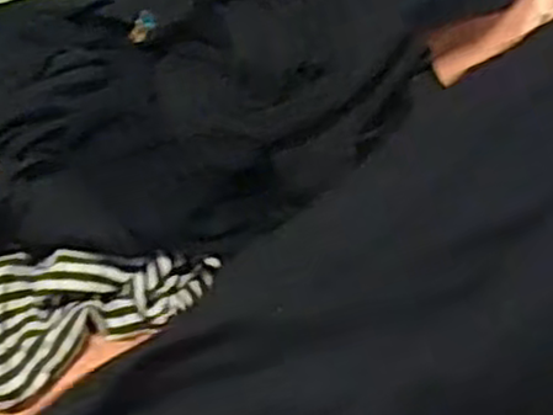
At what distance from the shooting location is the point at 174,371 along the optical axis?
0.897ft

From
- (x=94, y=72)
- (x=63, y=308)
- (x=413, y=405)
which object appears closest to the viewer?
(x=413, y=405)

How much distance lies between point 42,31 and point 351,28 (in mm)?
352

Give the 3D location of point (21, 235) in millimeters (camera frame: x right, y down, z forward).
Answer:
(-253, 29, 862)

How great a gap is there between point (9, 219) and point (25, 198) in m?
0.026

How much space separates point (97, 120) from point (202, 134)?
11.4 cm

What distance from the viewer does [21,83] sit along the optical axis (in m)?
0.933

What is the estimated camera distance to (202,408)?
27.4 centimetres

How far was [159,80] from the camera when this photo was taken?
2.972 feet

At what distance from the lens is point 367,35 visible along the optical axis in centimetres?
86.8

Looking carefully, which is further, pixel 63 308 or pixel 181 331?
pixel 63 308

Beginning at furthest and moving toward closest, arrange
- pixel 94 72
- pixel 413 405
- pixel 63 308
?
1. pixel 94 72
2. pixel 63 308
3. pixel 413 405

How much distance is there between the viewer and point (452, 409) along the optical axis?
0.274 m

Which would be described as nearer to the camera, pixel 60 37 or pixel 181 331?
pixel 181 331

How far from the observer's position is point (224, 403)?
27.2cm

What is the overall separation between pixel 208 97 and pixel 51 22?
232 millimetres

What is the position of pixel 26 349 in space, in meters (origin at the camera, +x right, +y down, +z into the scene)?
(-0.236, 0.134, 0.825)

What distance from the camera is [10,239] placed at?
0.860 metres

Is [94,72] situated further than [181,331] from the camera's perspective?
Yes

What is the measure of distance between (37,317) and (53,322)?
0.017 metres

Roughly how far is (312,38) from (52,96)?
11.06 inches

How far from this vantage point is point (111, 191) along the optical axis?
879 mm

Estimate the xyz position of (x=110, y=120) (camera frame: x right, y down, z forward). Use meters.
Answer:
(-0.172, -0.090, 0.900)
